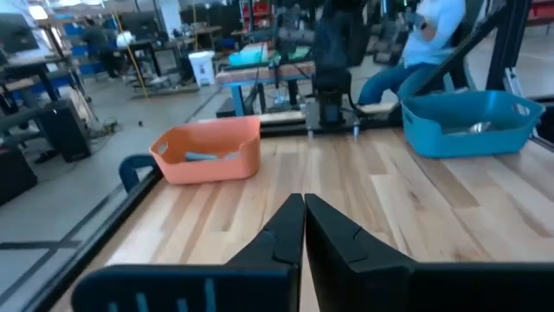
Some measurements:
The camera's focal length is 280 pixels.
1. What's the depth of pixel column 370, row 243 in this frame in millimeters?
66
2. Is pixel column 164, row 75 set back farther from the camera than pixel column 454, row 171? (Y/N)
Y
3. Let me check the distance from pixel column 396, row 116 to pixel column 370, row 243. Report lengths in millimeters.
645
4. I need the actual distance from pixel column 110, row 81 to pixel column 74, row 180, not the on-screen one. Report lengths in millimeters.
3121
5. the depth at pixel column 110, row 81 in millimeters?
5016
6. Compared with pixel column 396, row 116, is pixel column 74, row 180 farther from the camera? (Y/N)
Y
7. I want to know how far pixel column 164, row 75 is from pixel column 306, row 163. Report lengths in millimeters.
5366
